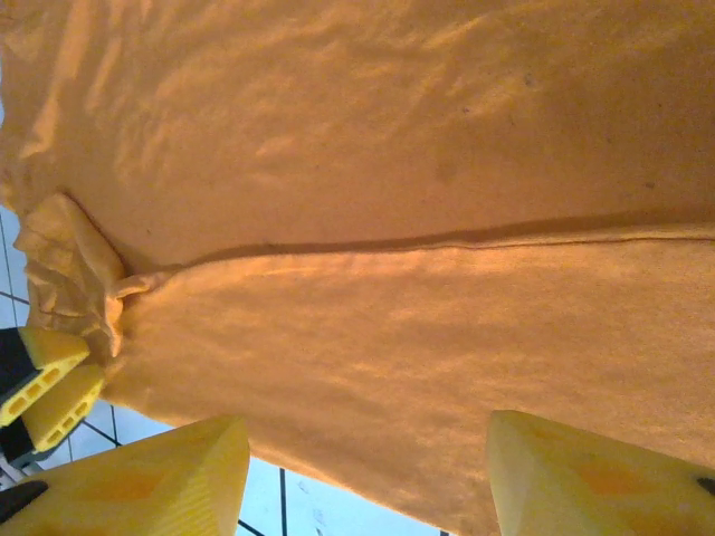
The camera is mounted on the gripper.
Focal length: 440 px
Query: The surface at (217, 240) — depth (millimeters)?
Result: 246 mm
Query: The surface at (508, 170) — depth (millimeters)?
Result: 152 mm
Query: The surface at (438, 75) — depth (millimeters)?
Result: 161 mm
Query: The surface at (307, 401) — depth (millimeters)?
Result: 225 mm
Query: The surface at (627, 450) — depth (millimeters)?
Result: 71 mm
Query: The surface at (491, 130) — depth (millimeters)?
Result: 153 mm
